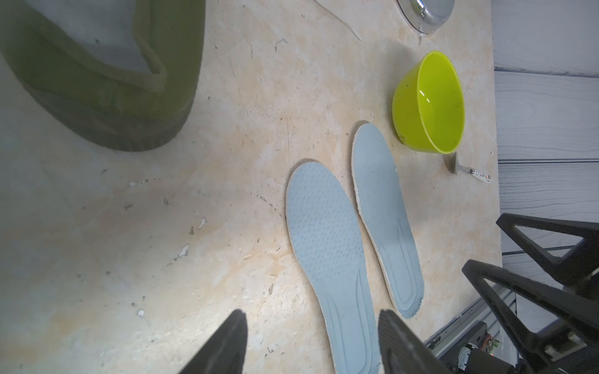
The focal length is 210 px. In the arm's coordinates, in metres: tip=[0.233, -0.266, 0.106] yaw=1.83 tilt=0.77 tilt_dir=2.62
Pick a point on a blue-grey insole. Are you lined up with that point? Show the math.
Blue-grey insole: pixel (323, 226)
Spot straight below the gripper: (241, 267)
Error right in the picture ~ 0.079 m
Error up in the picture ~ 0.027 m
Picture right, in the arm's axes = (cos(yaw), sin(yaw)) = (cos(1.83), sin(1.83)) = (-0.256, 0.967)
Picture up, in the arm's axes = (-sin(yaw), cos(yaw)) = (-0.967, -0.256)
Move = error right * picture right + error up * picture up = 0.079 * (-0.256, 0.967) + 0.027 * (-0.967, -0.256) = (-0.046, 0.069) m
Target = tip + move = (0.233, -0.266) + (-0.046, 0.069) = (0.187, -0.197) m
Distance to move = sqrt((-0.046)**2 + 0.069**2) = 0.083 m
Lined up (within 0.02 m)? 0.083 >= 0.02, so no
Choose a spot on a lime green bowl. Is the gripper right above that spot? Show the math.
Lime green bowl: pixel (429, 114)
Spot straight below the gripper: (241, 267)
Error right in the picture ~ 0.253 m
Error up in the picture ~ 0.165 m
Picture right, in the arm's axes = (cos(yaw), sin(yaw)) = (cos(1.83), sin(1.83)) = (-0.256, 0.967)
Picture up, in the arm's axes = (-sin(yaw), cos(yaw)) = (-0.967, -0.256)
Move = error right * picture right + error up * picture up = 0.253 * (-0.256, 0.967) + 0.165 * (-0.967, -0.256) = (-0.224, 0.202) m
Target = tip + move = (0.233, -0.266) + (-0.224, 0.202) = (0.009, -0.064) m
Distance to move = sqrt((-0.224)**2 + 0.202**2) = 0.302 m
Lined up (within 0.02 m)? 0.302 >= 0.02, so no
